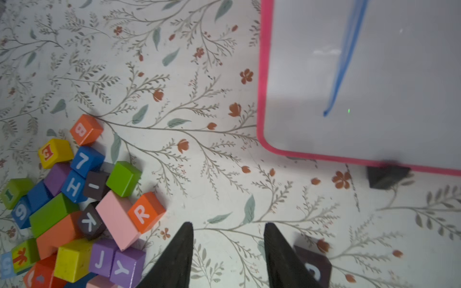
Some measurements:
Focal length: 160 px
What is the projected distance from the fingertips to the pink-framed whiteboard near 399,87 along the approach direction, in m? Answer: 0.032m
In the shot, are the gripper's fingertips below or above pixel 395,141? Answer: below
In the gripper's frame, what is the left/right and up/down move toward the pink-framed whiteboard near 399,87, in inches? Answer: 3.8in to the right; 2.9in up
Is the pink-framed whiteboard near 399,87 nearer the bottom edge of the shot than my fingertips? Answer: no
